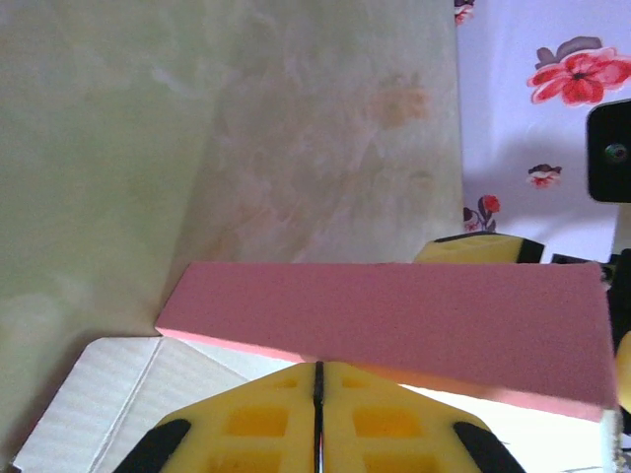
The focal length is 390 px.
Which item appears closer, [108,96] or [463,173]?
[108,96]

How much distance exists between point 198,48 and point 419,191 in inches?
10.82

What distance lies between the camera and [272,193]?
190 mm

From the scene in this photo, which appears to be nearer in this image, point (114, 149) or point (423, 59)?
point (114, 149)

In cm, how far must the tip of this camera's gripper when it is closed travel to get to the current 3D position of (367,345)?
1.2

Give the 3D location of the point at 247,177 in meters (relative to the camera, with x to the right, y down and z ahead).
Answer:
(-0.030, -0.026, 0.175)

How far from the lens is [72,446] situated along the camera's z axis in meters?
0.11

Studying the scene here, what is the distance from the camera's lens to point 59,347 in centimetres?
11.1

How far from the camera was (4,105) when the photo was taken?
9.8 cm

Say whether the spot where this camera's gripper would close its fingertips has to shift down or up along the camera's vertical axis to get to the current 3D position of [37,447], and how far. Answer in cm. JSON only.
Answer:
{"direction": "down", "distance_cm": 2.9}

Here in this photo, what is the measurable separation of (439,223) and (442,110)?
0.13 meters

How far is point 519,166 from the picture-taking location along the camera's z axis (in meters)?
0.58

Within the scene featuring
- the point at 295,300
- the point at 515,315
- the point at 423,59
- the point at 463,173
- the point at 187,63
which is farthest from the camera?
the point at 463,173

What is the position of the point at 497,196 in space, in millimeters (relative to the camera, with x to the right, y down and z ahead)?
(289, -63, 613)

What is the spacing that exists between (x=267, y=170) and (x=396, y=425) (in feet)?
0.46

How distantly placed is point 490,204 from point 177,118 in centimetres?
58.3

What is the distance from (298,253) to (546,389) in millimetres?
146

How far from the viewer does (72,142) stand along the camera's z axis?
112mm

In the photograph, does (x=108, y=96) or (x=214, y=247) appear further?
(x=214, y=247)

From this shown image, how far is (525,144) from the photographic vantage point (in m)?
0.57

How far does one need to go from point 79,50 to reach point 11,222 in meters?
0.05

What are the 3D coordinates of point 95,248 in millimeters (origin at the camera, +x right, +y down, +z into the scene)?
(-68, 4, 119)

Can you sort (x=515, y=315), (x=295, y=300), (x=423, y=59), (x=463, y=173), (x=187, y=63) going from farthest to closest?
(x=463, y=173) > (x=423, y=59) > (x=187, y=63) > (x=295, y=300) > (x=515, y=315)

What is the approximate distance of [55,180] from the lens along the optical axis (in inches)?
4.28

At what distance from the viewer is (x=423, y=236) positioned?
0.39 m

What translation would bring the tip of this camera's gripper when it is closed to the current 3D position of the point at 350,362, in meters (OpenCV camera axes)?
(0.008, 0.001, 0.001)

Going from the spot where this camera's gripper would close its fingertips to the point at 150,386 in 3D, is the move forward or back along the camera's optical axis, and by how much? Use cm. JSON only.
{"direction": "forward", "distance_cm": 4.0}
